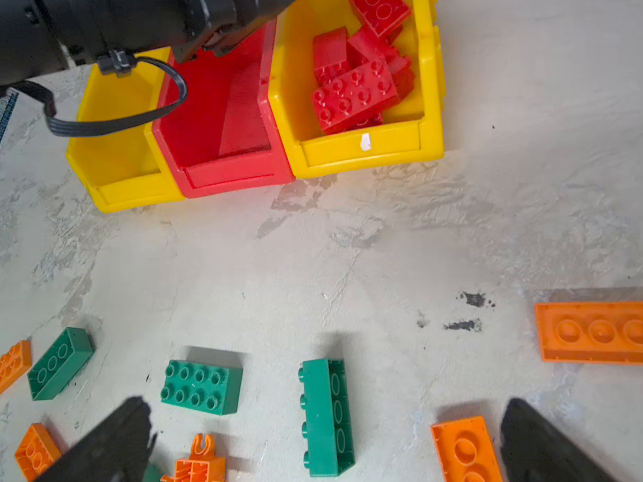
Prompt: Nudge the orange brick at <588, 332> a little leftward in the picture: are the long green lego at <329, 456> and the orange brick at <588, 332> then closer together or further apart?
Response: closer together

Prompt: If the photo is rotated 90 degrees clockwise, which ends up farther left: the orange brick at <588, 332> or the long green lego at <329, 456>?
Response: the long green lego

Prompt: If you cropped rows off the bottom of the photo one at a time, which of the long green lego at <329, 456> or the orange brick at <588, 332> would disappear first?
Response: the long green lego

